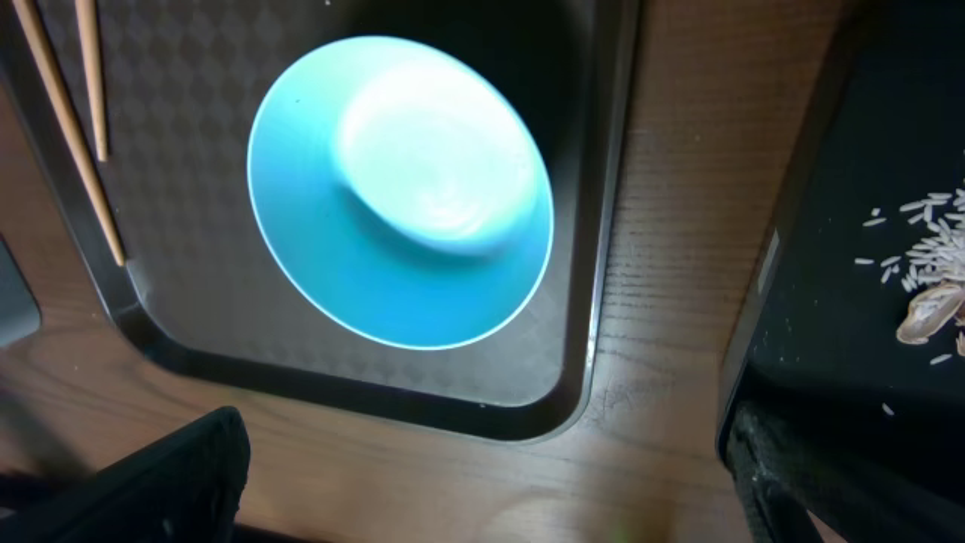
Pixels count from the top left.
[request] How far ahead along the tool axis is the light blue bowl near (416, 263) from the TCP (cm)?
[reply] 14.1 cm.
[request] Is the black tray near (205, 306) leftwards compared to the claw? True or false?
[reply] True.
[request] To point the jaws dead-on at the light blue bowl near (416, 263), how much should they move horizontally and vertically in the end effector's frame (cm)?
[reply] 3.0 cm left, 2.3 cm down.
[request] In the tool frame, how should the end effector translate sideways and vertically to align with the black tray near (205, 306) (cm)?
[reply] 16.8 cm left, 7.4 cm down.
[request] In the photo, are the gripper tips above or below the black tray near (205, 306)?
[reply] Below.
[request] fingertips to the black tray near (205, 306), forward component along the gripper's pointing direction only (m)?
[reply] 0.189 m.
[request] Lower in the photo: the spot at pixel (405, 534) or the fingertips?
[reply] The spot at pixel (405, 534).
